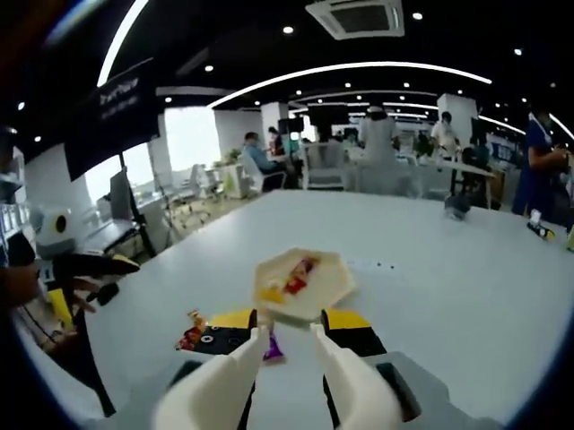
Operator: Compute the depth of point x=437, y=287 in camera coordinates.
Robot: Roughly 0.302 m
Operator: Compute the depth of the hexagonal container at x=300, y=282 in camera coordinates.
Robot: Roughly 0.383 m
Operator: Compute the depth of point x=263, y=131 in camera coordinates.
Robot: Roughly 6.294 m
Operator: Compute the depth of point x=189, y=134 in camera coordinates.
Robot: Roughly 4.315 m
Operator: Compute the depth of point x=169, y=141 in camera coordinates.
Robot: Roughly 3.864 m
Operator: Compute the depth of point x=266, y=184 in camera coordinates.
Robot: Roughly 2.330 m
